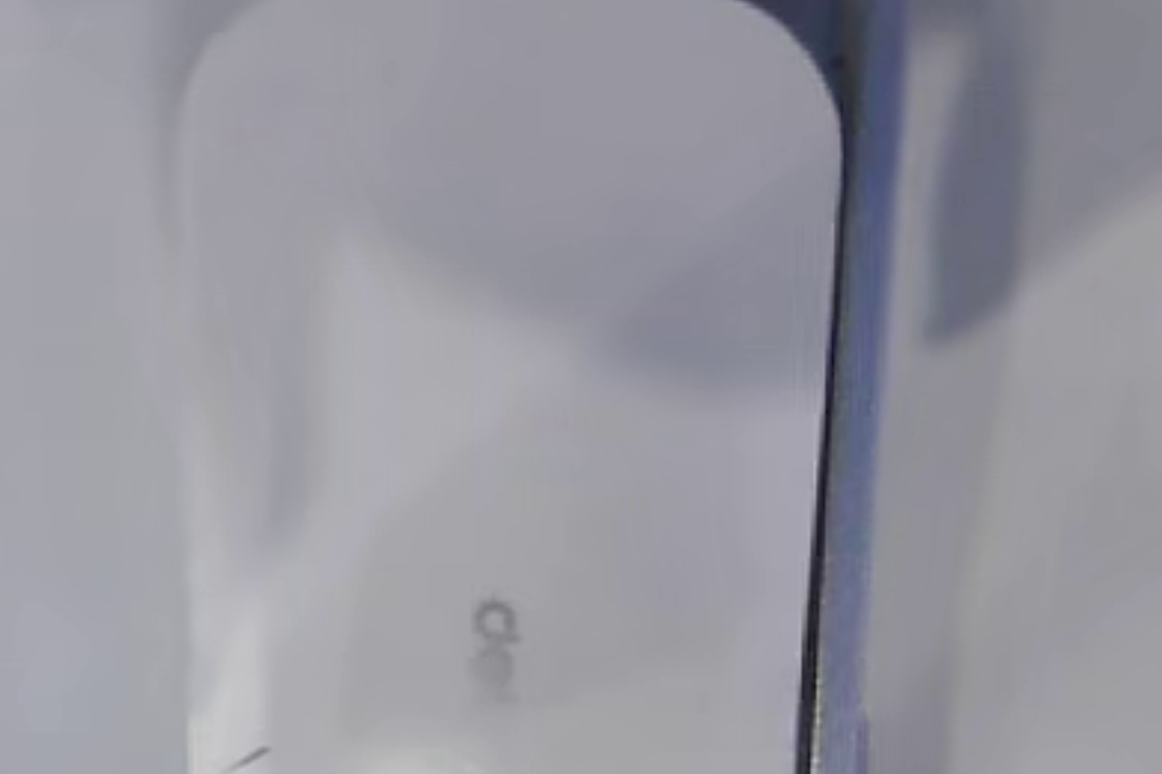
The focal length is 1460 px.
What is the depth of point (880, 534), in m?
0.180
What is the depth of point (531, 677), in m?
0.141
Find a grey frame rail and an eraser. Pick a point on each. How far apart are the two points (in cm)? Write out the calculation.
Grey frame rail: at (859, 385), depth ≈ 16.9 cm
Eraser: at (499, 576), depth ≈ 13.8 cm
Difference in the image plane ≈ 4.7 cm
Depth difference = 16.9 - 13.8 = 3.1 cm
Distance = sqrt(difference in the image plane^2 + depth difference^2) = sqrt(4.7^2 + 3.1^2) = 5.6 cm
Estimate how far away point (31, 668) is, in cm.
18.2
